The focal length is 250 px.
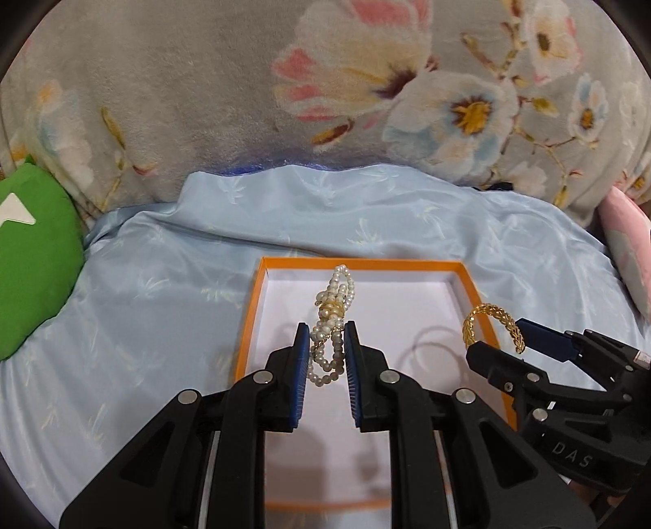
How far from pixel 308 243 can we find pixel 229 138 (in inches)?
6.60

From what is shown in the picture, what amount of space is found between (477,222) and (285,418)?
0.31m

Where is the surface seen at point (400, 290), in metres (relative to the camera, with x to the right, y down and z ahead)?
(0.075, 0.026, 0.243)

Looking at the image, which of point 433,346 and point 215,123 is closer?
point 433,346

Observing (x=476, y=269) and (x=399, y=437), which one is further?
(x=476, y=269)

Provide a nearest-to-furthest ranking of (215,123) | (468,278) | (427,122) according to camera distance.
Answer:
(468,278) < (215,123) < (427,122)

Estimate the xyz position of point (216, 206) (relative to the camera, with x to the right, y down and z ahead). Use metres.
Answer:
(-0.124, -0.066, 0.260)

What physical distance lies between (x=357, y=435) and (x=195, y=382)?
132 mm

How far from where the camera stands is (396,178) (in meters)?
0.29

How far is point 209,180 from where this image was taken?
0.27 meters

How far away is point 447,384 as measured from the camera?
0.569ft

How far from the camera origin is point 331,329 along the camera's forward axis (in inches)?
4.77

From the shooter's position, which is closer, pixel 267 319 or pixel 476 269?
pixel 267 319

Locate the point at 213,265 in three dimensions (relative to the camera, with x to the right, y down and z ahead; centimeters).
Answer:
(-11.9, 0.1, 24.9)

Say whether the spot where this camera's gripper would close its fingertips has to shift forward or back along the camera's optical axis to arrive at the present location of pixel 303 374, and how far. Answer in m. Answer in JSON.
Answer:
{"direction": "back", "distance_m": 0.043}

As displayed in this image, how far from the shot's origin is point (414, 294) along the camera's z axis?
23.9 centimetres

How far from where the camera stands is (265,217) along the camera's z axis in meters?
0.26

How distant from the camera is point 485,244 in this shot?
26.2 centimetres

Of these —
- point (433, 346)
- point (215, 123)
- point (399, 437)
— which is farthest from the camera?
point (215, 123)

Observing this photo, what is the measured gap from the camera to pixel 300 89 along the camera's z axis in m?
0.23

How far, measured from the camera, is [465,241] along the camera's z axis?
0.27 metres

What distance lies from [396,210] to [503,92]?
0.806ft

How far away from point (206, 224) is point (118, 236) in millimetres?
181

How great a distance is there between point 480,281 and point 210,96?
1.220 ft

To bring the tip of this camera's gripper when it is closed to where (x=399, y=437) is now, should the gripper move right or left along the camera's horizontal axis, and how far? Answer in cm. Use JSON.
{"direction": "right", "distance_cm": 1.9}

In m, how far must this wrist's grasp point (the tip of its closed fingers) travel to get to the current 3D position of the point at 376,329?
0.10

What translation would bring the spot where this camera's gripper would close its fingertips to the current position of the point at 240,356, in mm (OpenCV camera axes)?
(-60, 30, 31)
